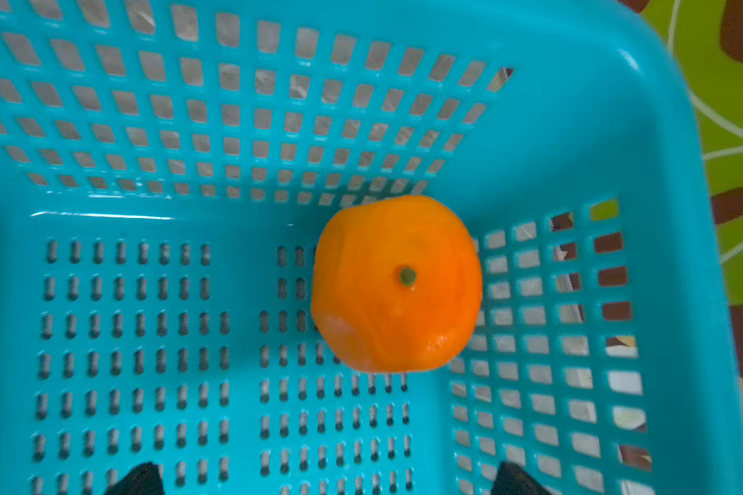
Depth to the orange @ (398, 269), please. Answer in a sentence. The camera is 5 inches from the orange @ (398, 269).
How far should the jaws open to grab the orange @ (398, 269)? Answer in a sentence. I'd estimate 3 inches.
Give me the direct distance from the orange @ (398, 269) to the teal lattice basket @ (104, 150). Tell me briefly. About 5 inches.
